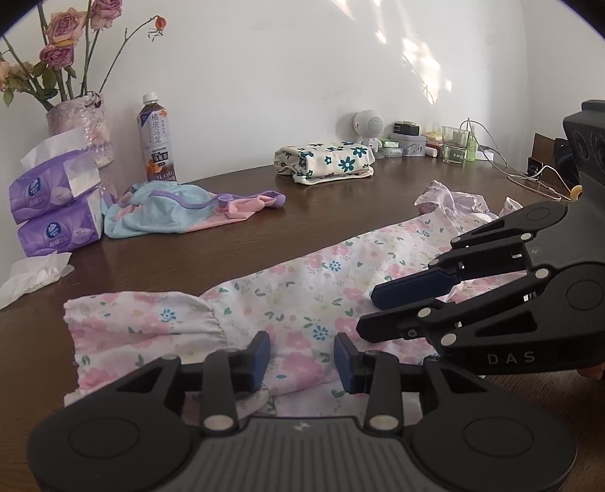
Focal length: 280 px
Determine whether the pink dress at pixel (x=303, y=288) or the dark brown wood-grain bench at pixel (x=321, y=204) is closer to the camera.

pink dress

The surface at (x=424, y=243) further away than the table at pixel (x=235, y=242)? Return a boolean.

False

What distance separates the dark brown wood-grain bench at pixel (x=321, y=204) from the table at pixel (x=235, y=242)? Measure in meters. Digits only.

0.150

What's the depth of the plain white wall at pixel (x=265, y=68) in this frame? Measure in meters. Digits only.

0.524

